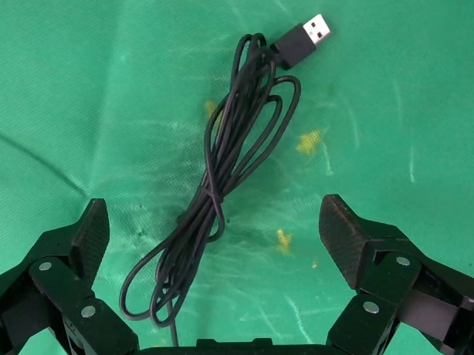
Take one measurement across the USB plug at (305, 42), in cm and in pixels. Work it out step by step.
Real size ≈ 1.5 cm
Edge pixels: (295, 27), (312, 52)
Size in the image = √((312 − 295)² + (52 − 27)²) = 30 px
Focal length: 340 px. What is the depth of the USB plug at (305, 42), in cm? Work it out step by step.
Depth = focal length × real size / size in the image = 340 × 1.5 / 30 = 17.0 cm
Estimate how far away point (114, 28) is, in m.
0.151
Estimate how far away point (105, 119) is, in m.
0.157
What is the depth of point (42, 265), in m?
0.099
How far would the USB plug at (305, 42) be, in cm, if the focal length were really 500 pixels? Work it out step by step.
Depth = focal length × real size / size in the image = 500 × 1.5 / 30 = 25.0 cm
